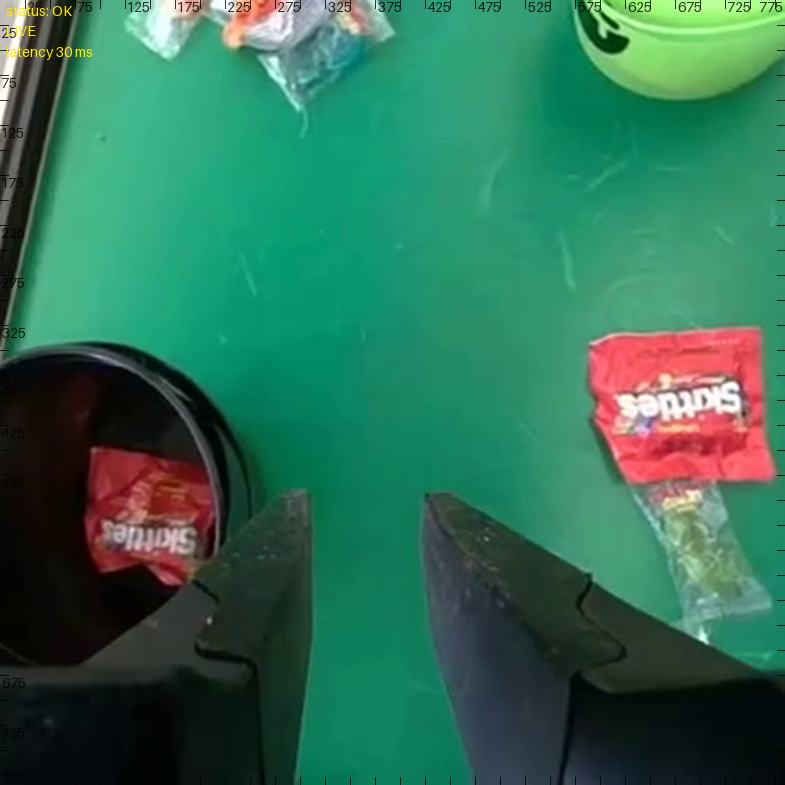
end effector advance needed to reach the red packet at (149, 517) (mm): 248
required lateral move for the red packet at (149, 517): left
